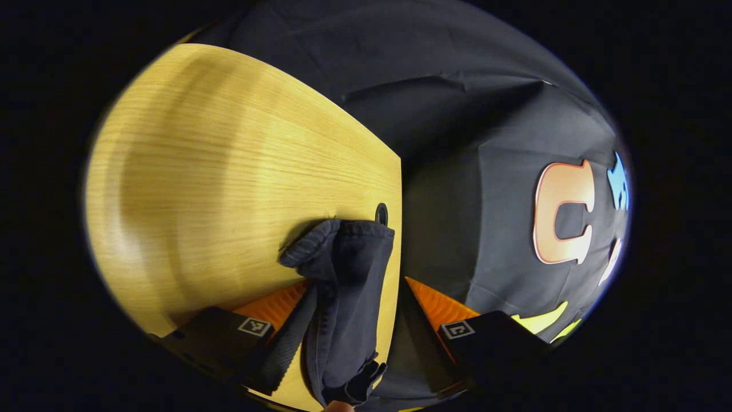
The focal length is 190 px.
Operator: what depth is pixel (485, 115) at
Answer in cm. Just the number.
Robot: 29.3
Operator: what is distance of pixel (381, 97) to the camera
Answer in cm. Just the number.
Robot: 37.6
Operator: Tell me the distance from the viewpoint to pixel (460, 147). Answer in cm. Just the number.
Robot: 33.7
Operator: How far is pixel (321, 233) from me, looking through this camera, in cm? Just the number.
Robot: 14.1
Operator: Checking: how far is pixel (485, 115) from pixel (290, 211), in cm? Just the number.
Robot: 43.8
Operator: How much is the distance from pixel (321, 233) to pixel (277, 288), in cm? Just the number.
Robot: 6.2
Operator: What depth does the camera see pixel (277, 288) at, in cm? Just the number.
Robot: 11.4
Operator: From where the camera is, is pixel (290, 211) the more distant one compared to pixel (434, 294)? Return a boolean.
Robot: true
